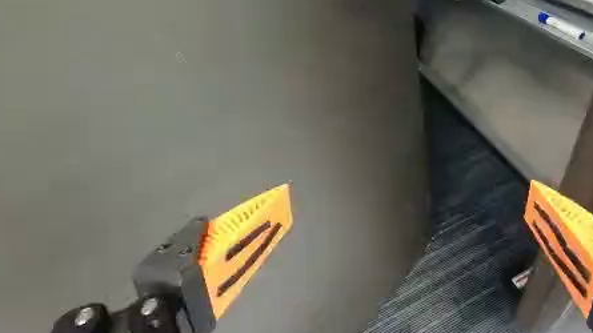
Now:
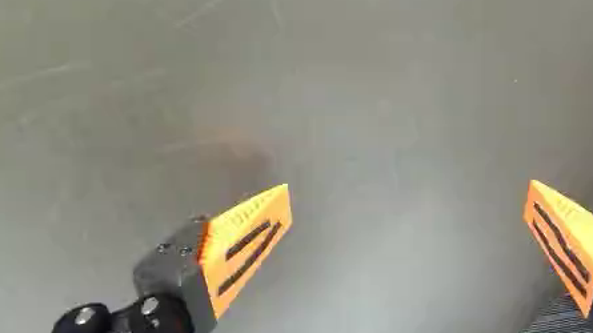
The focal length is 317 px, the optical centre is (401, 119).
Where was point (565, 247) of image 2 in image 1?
on the gripper
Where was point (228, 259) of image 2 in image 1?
on the gripper
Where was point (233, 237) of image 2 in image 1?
on the gripper
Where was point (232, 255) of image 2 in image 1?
on the gripper
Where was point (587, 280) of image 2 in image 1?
on the gripper
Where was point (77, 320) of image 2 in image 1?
on the gripper
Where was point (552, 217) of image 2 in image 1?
on the gripper
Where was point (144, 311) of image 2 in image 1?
on the gripper
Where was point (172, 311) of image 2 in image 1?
on the gripper
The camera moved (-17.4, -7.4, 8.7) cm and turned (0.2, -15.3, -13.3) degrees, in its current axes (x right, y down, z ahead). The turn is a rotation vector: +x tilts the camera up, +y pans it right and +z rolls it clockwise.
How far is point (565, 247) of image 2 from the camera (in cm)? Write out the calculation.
In image 1: it moves with the camera, so can't triangulate
Depth by eye: about 13.8 cm
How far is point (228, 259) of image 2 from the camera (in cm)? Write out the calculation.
In image 1: it moves with the camera, so can't triangulate
Depth by eye: about 13.0 cm
